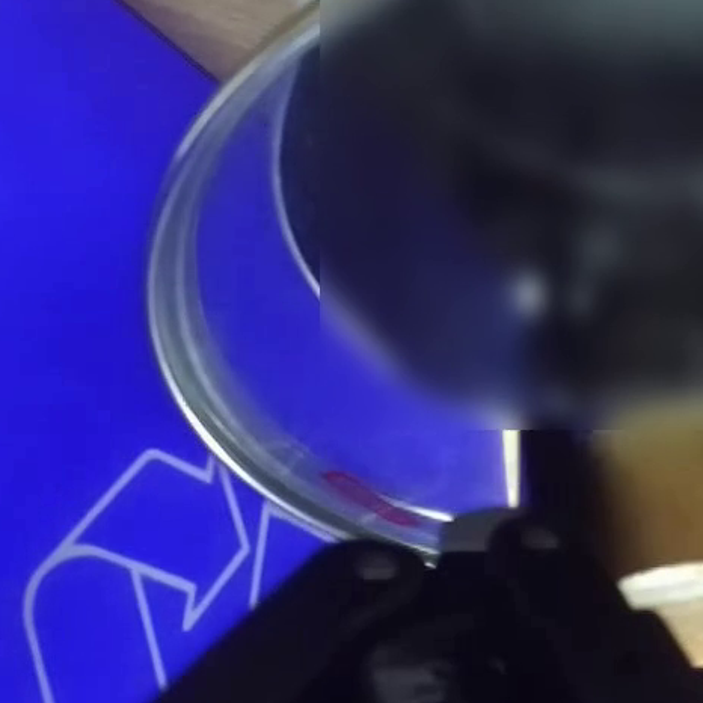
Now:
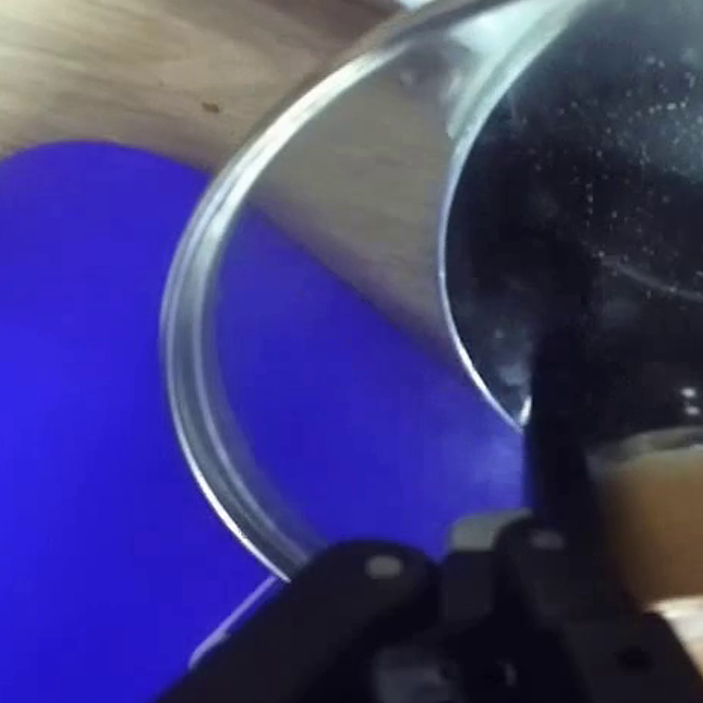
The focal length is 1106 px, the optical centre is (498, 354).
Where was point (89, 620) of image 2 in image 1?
out of view
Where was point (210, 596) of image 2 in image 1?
[54, 503]
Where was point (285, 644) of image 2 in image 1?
on the gripper
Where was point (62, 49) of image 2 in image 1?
out of view
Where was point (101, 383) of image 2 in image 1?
out of view
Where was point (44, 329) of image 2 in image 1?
out of view
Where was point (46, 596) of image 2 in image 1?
out of view
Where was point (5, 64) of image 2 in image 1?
out of view
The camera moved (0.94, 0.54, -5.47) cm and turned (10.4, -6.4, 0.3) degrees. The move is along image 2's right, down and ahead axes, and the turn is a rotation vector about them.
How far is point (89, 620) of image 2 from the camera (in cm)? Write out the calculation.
In image 1: out of view, so can't triangulate
Estimated depth ≈ 20.8 cm
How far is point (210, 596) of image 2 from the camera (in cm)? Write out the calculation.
In image 1: (54, 503)
Lens distortion: small
With the camera's turn undone = (54, 503) rotated by (-10.4, 6.4, -0.3) degrees = (178, 707)
Shift in y = 707 − 596 = 111 px
Pixels from centre = 707 − 354 = 353 px
Depth = (focal length × move down − pixels from centre × move ahead) ÷ shift = (1106 × 0.54 − 353 × (-5.47)) ÷ 111 = (597.24 − (-1930.91)) ÷ 111 = 2528.15 ÷ 111 = 22.8 cm
